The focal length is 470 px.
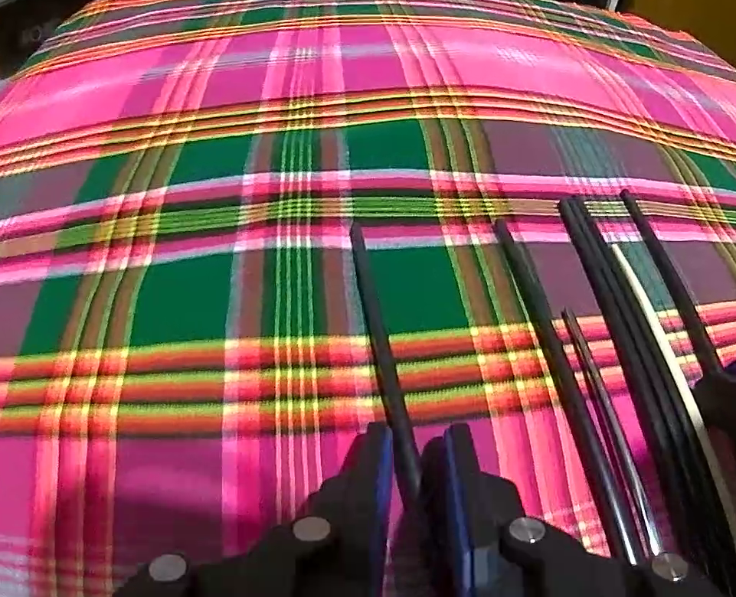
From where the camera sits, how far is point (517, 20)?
1.136ft

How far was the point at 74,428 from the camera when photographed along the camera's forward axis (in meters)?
0.121

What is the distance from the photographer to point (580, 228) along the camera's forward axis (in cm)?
17.9

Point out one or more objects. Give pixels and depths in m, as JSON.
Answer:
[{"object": "pink plaid tablecloth", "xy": [112, 519], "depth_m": 0.107}]

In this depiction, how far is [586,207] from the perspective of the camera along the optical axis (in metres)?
0.188

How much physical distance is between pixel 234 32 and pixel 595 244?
0.930 feet

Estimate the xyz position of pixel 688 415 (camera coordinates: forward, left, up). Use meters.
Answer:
(0.128, -0.107, -0.039)

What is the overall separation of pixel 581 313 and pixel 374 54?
0.652 ft

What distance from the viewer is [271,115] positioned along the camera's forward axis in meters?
0.216

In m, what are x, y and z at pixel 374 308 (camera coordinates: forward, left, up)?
(0.152, -0.002, -0.003)

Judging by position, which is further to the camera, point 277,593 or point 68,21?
point 68,21

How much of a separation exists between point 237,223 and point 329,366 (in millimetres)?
70

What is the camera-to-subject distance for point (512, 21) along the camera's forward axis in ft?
1.116

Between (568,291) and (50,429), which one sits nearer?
(50,429)

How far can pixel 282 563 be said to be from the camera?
6.6 centimetres

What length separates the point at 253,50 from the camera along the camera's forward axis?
0.873ft

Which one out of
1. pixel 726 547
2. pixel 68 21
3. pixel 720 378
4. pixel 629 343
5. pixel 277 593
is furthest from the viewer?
pixel 68 21

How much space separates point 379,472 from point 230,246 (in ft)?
0.342
